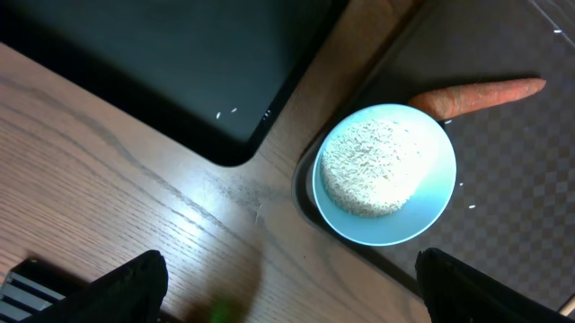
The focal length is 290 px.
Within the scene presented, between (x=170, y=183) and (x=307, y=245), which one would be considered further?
(x=307, y=245)

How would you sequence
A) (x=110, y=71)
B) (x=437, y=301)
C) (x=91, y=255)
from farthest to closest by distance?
(x=91, y=255) → (x=110, y=71) → (x=437, y=301)

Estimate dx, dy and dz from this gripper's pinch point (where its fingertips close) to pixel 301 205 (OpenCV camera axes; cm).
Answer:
(1.2, 0.8, 18.8)

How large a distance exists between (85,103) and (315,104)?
208mm

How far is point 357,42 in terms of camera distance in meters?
0.26

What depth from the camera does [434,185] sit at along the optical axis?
25.9cm

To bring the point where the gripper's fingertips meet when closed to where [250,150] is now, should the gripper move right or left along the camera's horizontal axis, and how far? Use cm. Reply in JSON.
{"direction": "left", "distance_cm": 3.6}

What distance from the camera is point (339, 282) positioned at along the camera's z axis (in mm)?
311

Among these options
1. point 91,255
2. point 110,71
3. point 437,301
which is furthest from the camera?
point 91,255

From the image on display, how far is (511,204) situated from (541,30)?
16.9cm

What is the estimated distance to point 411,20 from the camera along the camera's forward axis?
258mm

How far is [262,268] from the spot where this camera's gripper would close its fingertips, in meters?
0.22

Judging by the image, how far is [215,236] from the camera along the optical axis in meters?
0.29

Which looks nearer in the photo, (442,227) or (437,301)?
(437,301)

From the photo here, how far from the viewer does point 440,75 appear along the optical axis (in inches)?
10.59

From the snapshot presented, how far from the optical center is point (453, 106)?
0.818ft

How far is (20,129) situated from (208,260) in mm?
210

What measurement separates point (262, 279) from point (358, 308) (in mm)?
112

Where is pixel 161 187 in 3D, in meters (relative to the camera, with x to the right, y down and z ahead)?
(-0.123, 0.024, 0.279)

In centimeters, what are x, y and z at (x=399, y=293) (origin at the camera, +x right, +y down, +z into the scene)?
(12.0, 14.5, 31.8)

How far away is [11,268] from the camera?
0.940 feet

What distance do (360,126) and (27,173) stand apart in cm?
31.3

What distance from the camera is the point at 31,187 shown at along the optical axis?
0.27 m

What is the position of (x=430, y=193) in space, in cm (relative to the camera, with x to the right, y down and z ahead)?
(12.6, 2.8, 26.1)

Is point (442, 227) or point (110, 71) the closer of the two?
point (110, 71)

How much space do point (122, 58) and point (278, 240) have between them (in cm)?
22.1

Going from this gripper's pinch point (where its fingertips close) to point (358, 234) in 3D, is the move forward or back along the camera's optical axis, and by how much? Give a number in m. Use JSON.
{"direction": "forward", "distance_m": 0.162}
